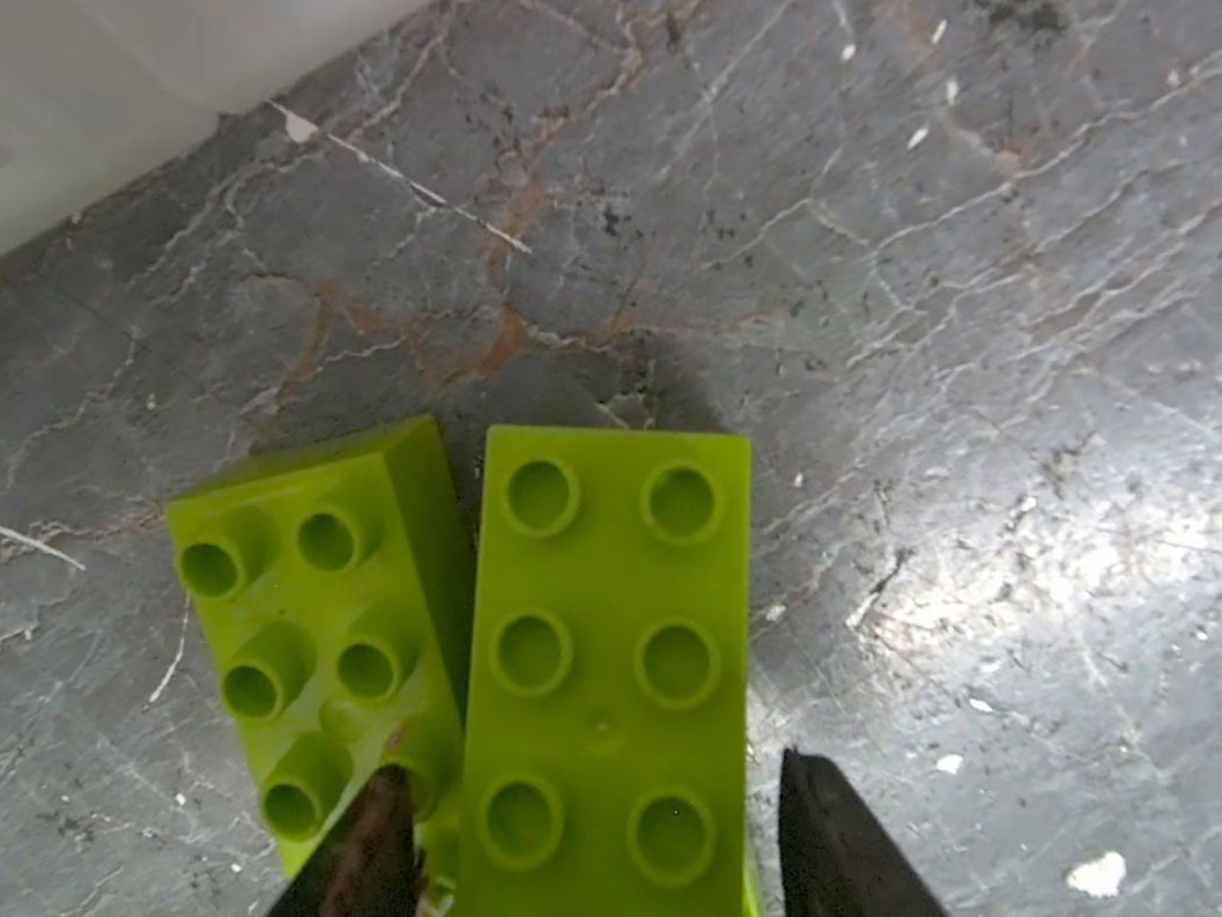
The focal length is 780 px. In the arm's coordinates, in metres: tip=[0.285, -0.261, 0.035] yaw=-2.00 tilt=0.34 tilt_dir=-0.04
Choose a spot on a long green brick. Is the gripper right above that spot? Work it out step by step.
Long green brick: at (605, 751)
Going straight down, the gripper lands at: (595, 826)
Error right in the image: about 0.002 m
Error up in the image: about 0.014 m
Image right, in the arm's axes = (cos(yaw), sin(yaw)) = (cos(-2.00), sin(-2.00)) = (-0.416, -0.909)
Image up, in the arm's axes = (-sin(yaw), cos(yaw)) = (0.909, -0.416)
Move = error right * image right + error up * image up = 0.002 * (-0.416, -0.909) + 0.014 * (0.909, -0.416) = (0.012, -0.008) m
Goal = tip + move = (0.285, -0.261) + (0.012, -0.008) = (0.297, -0.269) m
Distance to move = sqrt(0.012^2 + (-0.008)^2) = 0.014 m
Lined up (within 0.02 m)? 0.014 < 0.02, so yes
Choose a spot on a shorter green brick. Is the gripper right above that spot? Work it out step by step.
Shorter green brick: at (309, 608)
Going straight down, the gripper lands at: (595, 826)
Error right in the image: about -0.037 m
Error up in the image: about 0.023 m
Image right, in the arm's axes = (cos(yaw), sin(yaw)) = (cos(-2.00), sin(-2.00)) = (-0.416, -0.909)
Image up, in the arm's axes = (-sin(yaw), cos(yaw)) = (0.909, -0.416)
Move = error right * image right + error up * image up = -0.037 * (-0.416, -0.909) + 0.023 * (0.909, -0.416) = (0.036, 0.024) m
Goal = tip + move = (0.285, -0.261) + (0.036, 0.024) = (0.321, -0.237) m
Distance to move = sqrt(0.036^2 + 0.024^2) = 0.043 m
Lined up (within 0.02 m)? 0.043 >= 0.02, so no
